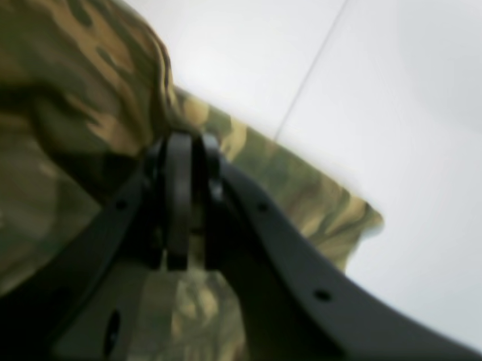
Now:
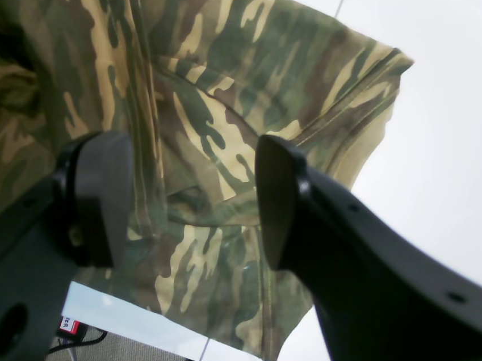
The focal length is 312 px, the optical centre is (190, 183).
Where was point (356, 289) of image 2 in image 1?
on the gripper
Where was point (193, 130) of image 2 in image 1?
hidden
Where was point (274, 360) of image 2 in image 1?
out of view
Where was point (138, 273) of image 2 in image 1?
out of view
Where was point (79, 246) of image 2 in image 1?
on the gripper
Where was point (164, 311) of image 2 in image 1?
out of view
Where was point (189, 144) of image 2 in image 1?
hidden
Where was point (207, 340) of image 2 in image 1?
out of view
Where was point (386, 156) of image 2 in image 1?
hidden
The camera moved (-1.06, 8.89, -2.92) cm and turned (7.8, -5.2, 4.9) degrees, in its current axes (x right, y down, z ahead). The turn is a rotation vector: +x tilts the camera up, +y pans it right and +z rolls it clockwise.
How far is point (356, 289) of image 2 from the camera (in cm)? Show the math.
Match in image 1: it moves with the camera, so can't triangulate
Depth ≈ 6.5 cm
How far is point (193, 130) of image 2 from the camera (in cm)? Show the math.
Match in image 1: hidden, so can't triangulate
Depth ≈ 17.3 cm
